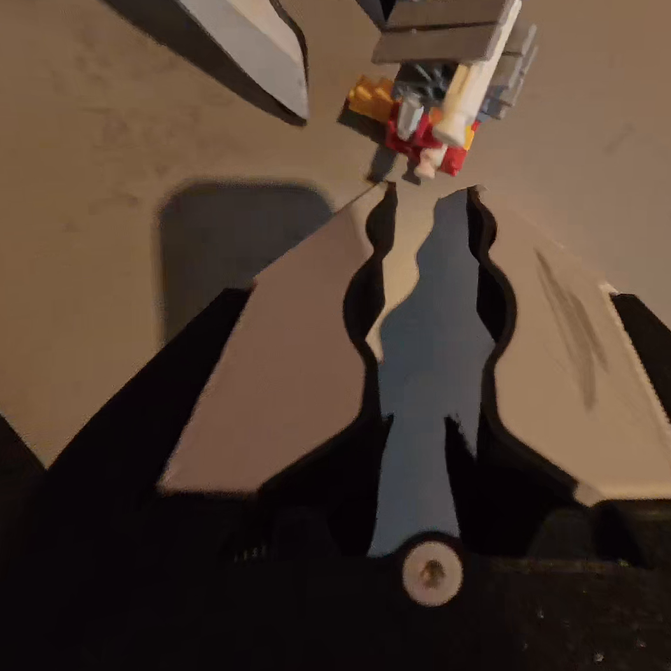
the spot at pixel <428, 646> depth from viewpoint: 5.1 centimetres
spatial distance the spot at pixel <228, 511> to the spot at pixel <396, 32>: 9.4 centimetres
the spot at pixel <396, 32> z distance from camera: 10.0 centimetres
